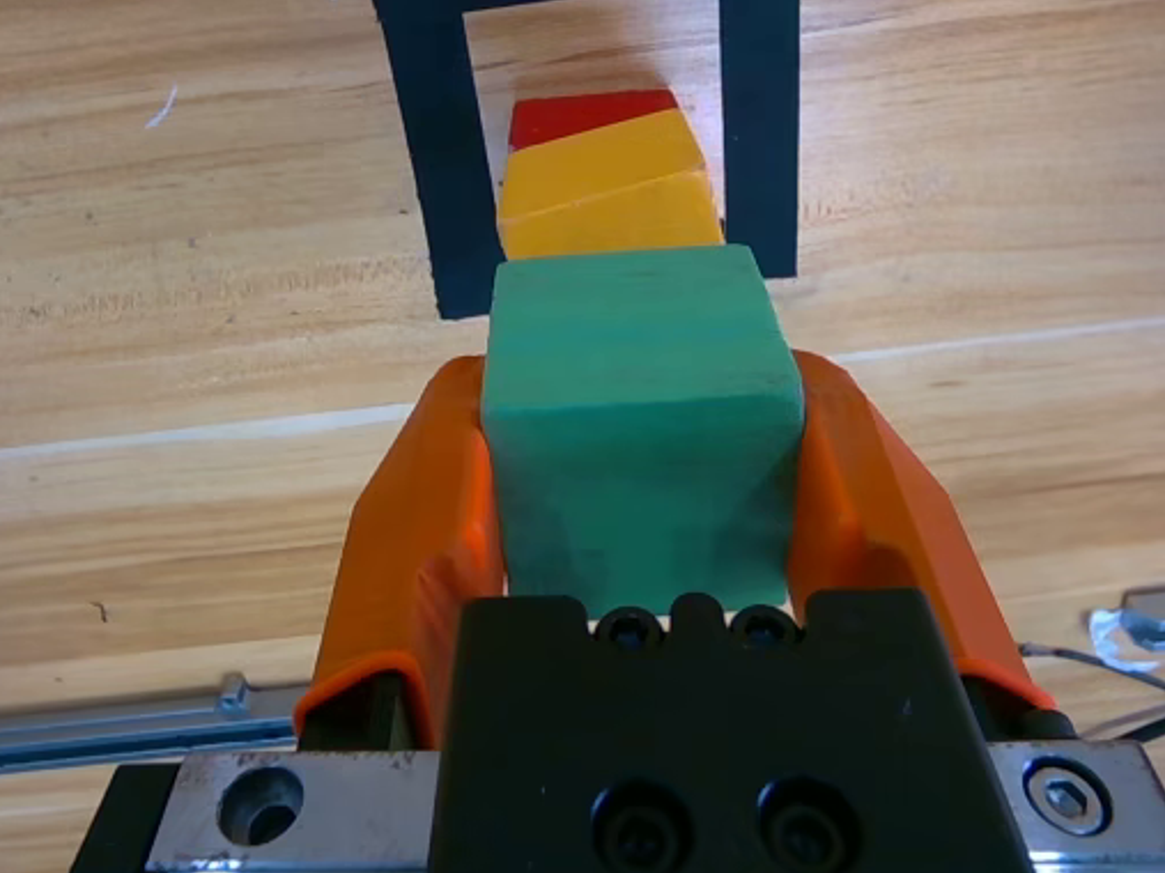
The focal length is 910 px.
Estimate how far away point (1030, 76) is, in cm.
23.1
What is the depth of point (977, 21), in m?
0.224
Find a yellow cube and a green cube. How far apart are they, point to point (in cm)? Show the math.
Yellow cube: pixel (623, 184), depth ~ 16.0 cm
Green cube: pixel (639, 410), depth ~ 11.1 cm
Difference across the image ~ 3.6 cm
Depth difference = 16.0 - 11.1 = 4.9 cm
Straight-line distance = sqrt(difference across the image**2 + depth difference**2) = sqrt(3.6**2 + 4.9**2) = 6.1 cm
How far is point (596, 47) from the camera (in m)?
0.224
